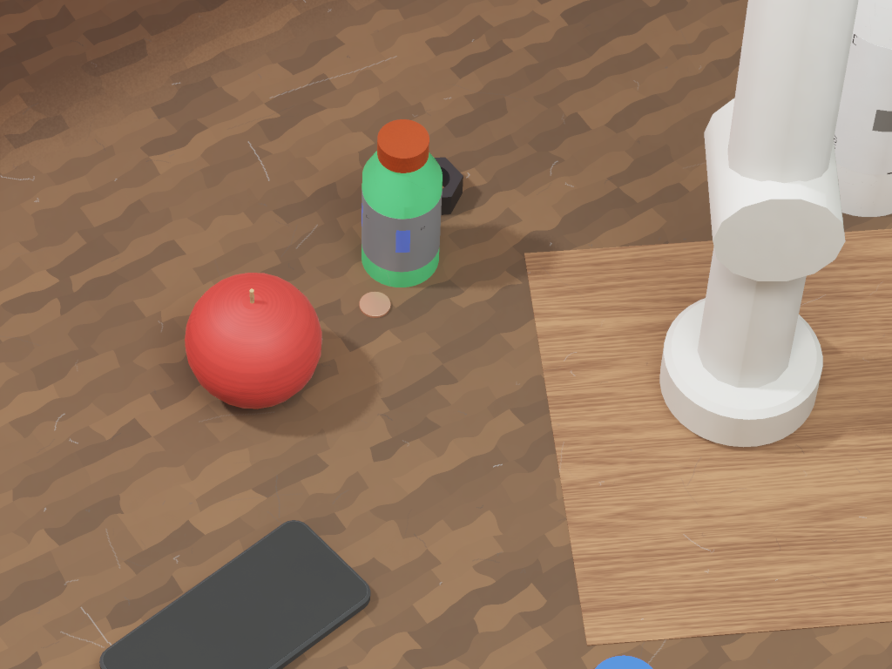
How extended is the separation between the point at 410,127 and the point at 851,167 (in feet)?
0.911

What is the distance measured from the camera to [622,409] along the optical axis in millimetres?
1725

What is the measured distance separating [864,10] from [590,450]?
297 mm

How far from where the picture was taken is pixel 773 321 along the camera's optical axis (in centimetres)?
164.7

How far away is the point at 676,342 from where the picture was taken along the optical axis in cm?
171.2

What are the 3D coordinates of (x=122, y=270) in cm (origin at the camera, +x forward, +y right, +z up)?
(177.8, -19.5, 3.8)

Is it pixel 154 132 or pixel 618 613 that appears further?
pixel 154 132

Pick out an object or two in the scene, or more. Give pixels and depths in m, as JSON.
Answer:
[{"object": "coin", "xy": [375, 304], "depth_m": 1.766}, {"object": "phone", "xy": [250, 609], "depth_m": 1.626}]

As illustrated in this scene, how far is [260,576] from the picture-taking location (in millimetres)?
1639

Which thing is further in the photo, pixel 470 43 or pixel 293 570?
pixel 470 43

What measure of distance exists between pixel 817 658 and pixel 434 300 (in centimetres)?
32.4

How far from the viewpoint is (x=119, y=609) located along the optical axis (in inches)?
64.29

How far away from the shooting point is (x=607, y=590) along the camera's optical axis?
5.409 feet

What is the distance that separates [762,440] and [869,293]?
0.138m

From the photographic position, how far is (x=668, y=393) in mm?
1714

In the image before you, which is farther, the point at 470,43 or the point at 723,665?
the point at 470,43

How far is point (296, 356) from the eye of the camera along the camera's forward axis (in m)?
1.676

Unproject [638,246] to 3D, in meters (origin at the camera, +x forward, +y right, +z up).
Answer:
(1.800, 0.117, 0.054)
